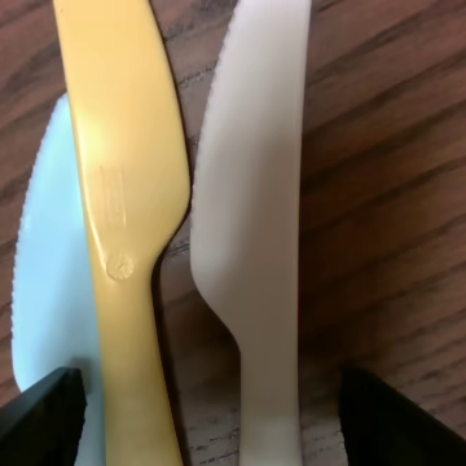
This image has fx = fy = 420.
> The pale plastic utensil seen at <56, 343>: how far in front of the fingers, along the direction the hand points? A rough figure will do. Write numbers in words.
six millimetres
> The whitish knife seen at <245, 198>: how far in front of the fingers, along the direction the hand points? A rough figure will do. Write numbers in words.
fourteen millimetres
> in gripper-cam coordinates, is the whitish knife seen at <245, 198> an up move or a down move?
up
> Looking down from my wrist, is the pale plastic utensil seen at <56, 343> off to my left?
yes
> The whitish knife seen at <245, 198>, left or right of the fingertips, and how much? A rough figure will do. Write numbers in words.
right by nine millimetres
